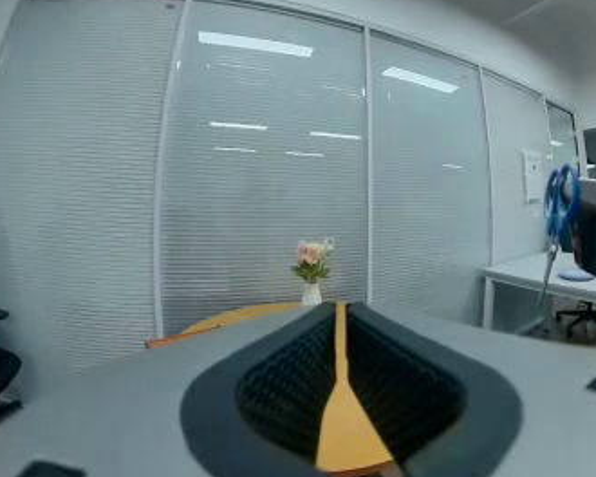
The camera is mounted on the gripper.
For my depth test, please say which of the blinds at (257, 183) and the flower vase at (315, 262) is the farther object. Farther: the blinds
